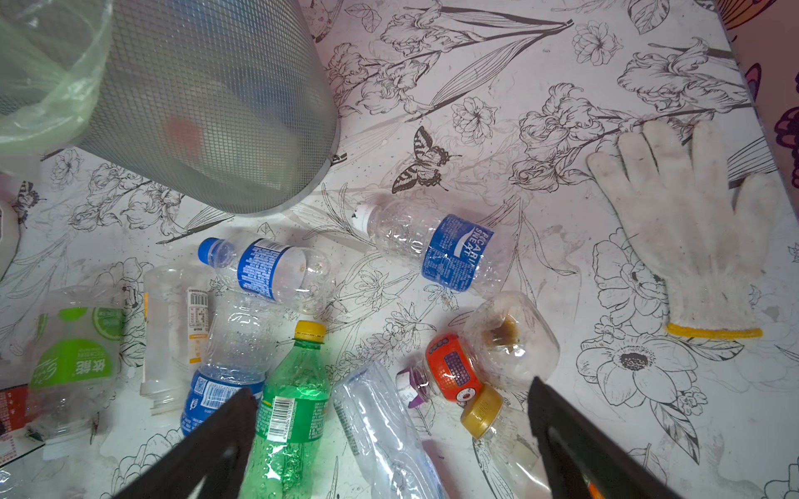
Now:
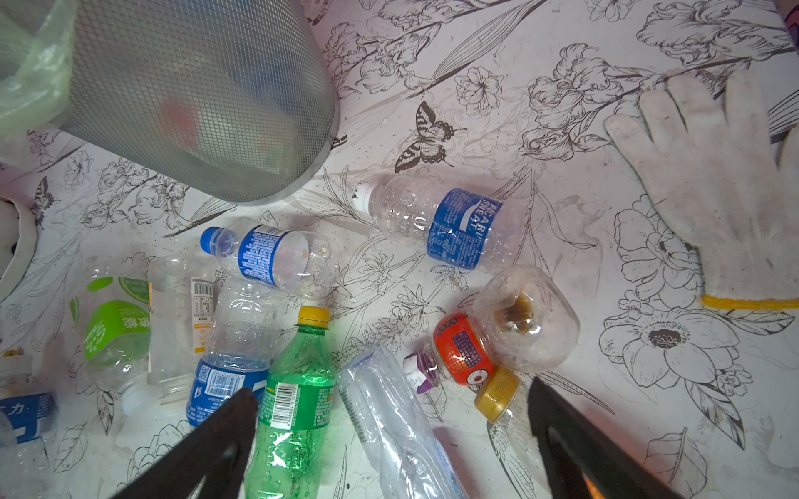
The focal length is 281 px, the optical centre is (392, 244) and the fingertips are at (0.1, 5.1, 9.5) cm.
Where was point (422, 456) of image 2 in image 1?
[411, 468]
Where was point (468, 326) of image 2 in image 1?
[458, 346]
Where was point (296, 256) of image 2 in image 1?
[294, 271]
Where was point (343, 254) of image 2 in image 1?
[340, 270]
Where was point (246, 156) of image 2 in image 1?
[248, 171]
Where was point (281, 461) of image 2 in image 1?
[275, 474]
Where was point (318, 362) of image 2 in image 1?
[312, 375]
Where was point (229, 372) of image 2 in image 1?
[226, 384]
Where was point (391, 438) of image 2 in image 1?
[383, 452]
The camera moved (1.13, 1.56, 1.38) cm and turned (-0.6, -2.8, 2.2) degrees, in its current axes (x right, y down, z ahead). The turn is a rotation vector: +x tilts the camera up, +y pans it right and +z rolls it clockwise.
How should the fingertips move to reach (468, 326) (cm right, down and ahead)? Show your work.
Match in image 1: (458, 346)
Lens distortion: small, but non-square pixels can throw off triangulation
Estimated depth ≈ 22.7 cm
Right of the camera ≈ 6.2 cm
Down from the camera ≈ 6.1 cm
From the fingertips = (right, down, depth) - fingertips = (6.2, 6.1, 22.7) - (0.1, 5.1, 9.5) = (6.1, 1.0, 13.2) cm
Between the fingers? no
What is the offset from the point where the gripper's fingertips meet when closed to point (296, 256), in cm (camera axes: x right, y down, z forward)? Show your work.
Match in image 1: (294, 271)
Lens distortion: small
Without the rotation = (294, 271) rotated by (0.6, 2.8, -2.2) degrees = (310, 271)
Shift in y = 271 - 256 = 15 px
Pixels from centre = 271 - 244 = 27 px
Depth = (focal length * move down - pixels from centre * move ahead) / shift = (281 * 1.56 - 27 * 1.38) / 15 = (438.36 - 37.26) / 15 = 401.1 / 15 = 26.7 cm
Right of the camera = (x - centre x) * depth / focal length = (296 - 392) * 26.7 / 281 = -9.1 cm
Down from the camera = (y - centre y) * depth / focal length = (256 - 244) * 26.7 / 281 = 1.1 cm
From the fingertips = (right, down, depth) - fingertips = (-9.1, 1.1, 26.7) - (0.1, 5.1, 9.5) = (-9.2, -4.0, 17.2) cm
Between the fingers? no
